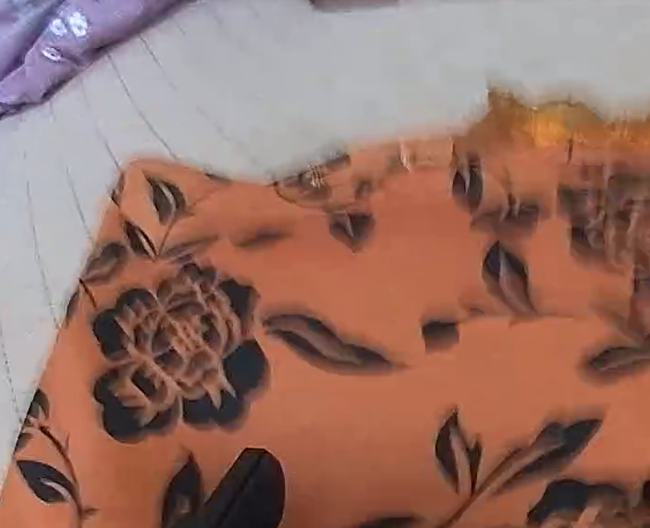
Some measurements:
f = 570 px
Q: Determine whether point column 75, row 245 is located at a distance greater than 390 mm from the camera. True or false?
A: false
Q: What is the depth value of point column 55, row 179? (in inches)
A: 14.7 in
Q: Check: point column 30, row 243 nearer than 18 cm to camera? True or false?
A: false
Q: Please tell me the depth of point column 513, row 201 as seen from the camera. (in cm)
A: 20.0 cm
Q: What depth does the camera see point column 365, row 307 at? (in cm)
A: 17.5 cm
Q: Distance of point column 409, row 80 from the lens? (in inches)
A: 13.6 in
